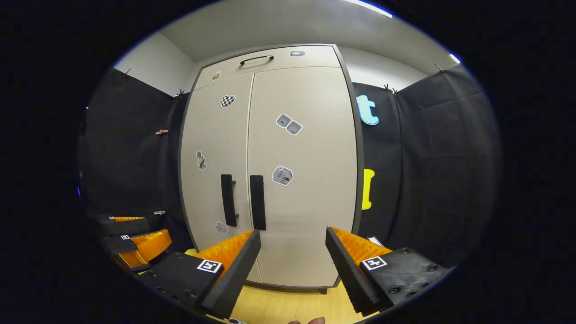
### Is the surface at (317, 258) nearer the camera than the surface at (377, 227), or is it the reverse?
surface at (317, 258)

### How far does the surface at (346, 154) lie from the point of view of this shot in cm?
29.6

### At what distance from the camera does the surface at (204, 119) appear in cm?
34.5

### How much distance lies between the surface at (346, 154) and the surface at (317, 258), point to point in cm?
31.2

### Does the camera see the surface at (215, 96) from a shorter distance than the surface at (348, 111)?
no

